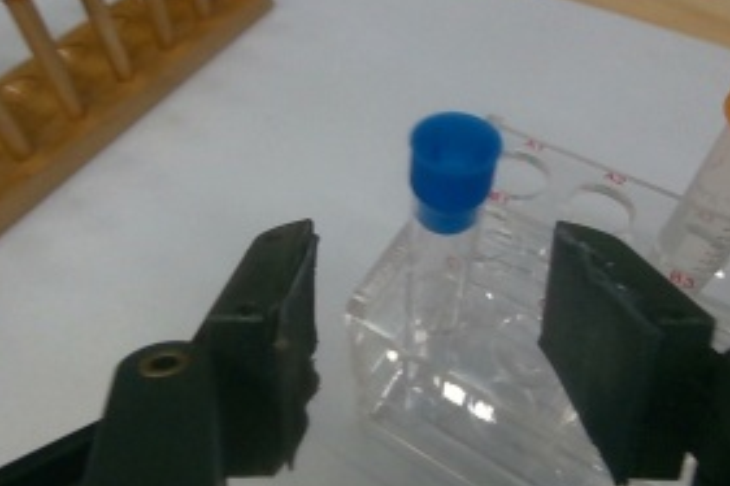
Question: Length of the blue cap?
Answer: About 0.9 inches

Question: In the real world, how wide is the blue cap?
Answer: About 0.5 inches

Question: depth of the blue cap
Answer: About 3.9 inches

